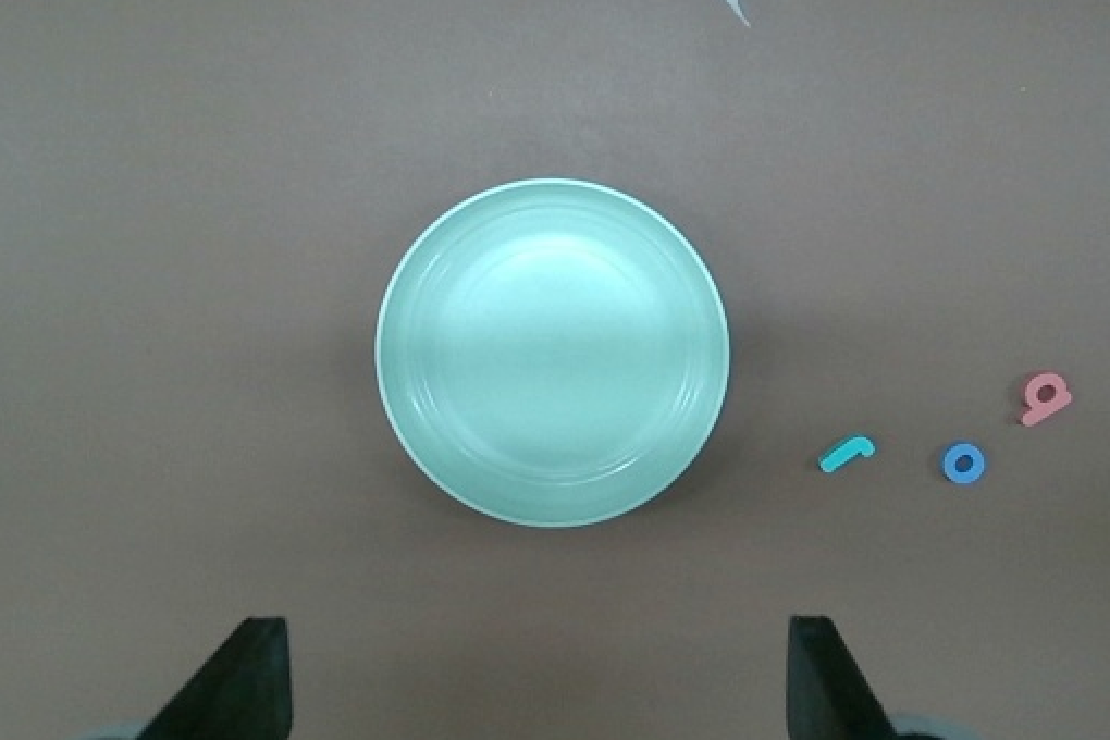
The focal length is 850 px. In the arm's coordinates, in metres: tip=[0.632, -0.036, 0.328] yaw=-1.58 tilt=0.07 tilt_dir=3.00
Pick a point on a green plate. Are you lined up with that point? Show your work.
Green plate: at (551, 338)
Spot straight below the gripper: (582, 335)
Gap right in the picture ≈ -0.018 m
Gap up in the picture ≈ -0.001 m
Picture right, in the arm's axes = (cos(yaw), sin(yaw)) = (cos(-1.58), sin(-1.58)) = (-0.009, -1.000)
Picture up, in the arm's axes = (-sin(yaw), cos(yaw)) = (1.000, -0.009)
Move = gap right * picture right + gap up * picture up = -0.018 * (-0.009, -1.000) + (-0.001) * (1.000, -0.009) = (-0.001, 0.018) m
Goal = tip + move = (0.632, -0.036) + (-0.001, 0.018) = (0.631, -0.018) m
Length of the move = sqrt((-0.001)^2 + 0.018^2) = 0.018 m
Lined up (within 0.02 m)? 0.018 < 0.02, so yes
